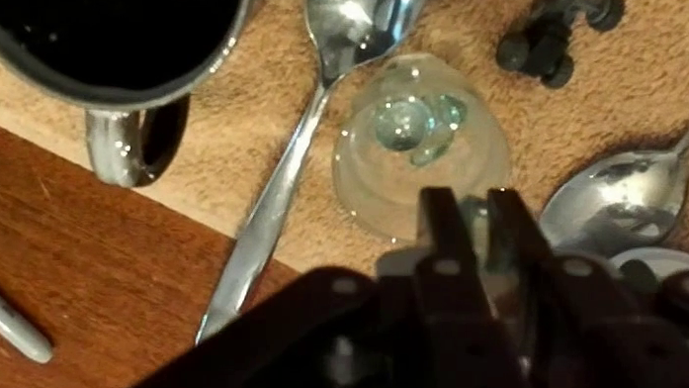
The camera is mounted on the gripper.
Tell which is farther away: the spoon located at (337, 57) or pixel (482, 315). The spoon located at (337, 57)
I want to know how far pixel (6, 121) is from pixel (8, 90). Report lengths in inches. Approximately 0.5 in
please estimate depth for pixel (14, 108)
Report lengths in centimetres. Approximately 27.7 cm
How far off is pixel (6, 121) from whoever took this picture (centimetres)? Approximately 28.0 cm
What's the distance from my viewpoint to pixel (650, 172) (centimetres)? Approximately 26.6 cm
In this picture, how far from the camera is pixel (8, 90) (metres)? Approximately 0.273 m
